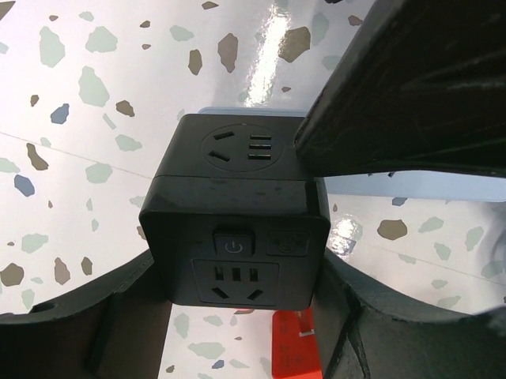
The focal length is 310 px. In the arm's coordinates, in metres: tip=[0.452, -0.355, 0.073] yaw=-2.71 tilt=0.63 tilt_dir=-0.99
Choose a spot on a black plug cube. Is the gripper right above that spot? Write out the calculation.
Black plug cube: at (237, 221)
Going straight down, the gripper lands at: (241, 242)
Error right in the image ≈ 0.007 m
Error up in the image ≈ 0.028 m
Image right, in the arm's axes = (cos(yaw), sin(yaw)) = (cos(-2.71), sin(-2.71)) = (-0.908, -0.418)
Image up, in the arm's axes = (-sin(yaw), cos(yaw)) = (0.418, -0.908)
Move = error right × image right + error up × image up = 0.007 × (-0.908, -0.418) + 0.028 × (0.418, -0.908) = (0.005, -0.028) m
Target = tip + move = (0.452, -0.355) + (0.005, -0.028) = (0.457, -0.383) m
Distance to move = √(0.005² + (-0.028)²) = 0.028 m
Lined up (within 0.02 m)? 0.028 ≥ 0.02, so no
